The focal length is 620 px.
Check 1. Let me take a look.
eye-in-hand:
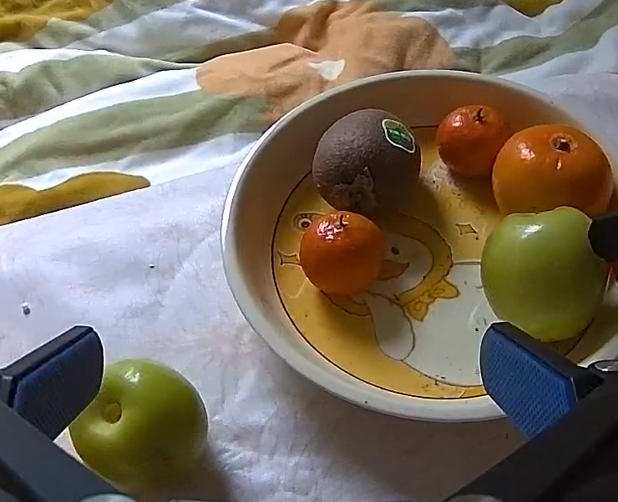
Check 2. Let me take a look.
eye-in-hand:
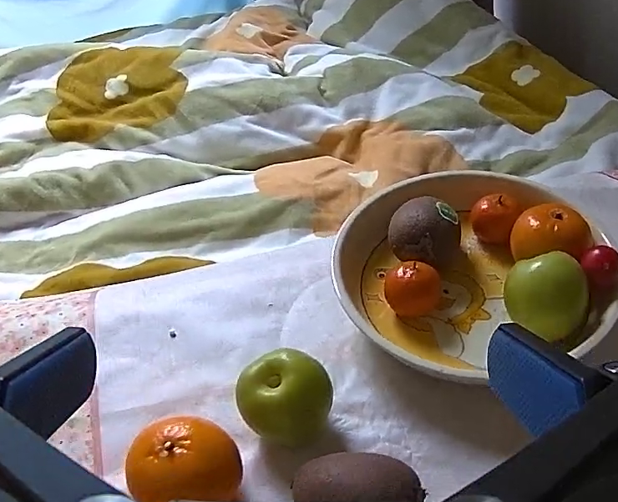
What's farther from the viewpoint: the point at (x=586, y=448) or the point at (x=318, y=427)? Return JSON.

{"answer": "point at (x=318, y=427)"}

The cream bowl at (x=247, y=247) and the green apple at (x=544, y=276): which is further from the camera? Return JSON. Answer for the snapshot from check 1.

{"answer": "cream bowl"}

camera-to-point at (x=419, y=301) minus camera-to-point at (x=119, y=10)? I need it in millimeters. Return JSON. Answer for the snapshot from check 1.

{"answer_mm": -468}

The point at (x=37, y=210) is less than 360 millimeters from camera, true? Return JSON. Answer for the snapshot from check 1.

{"answer": false}

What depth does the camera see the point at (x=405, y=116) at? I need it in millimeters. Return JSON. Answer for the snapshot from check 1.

{"answer_mm": 337}

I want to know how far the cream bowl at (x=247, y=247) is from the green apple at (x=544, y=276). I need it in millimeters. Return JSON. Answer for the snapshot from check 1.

{"answer_mm": 128}

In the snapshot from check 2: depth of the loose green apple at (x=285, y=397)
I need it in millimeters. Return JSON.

{"answer_mm": 323}

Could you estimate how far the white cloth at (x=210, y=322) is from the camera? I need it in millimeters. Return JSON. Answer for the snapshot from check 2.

{"answer_mm": 423}

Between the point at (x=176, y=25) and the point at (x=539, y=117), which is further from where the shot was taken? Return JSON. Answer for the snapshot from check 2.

{"answer": "point at (x=176, y=25)"}

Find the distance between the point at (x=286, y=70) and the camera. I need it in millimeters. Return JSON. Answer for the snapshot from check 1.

{"answer_mm": 663}

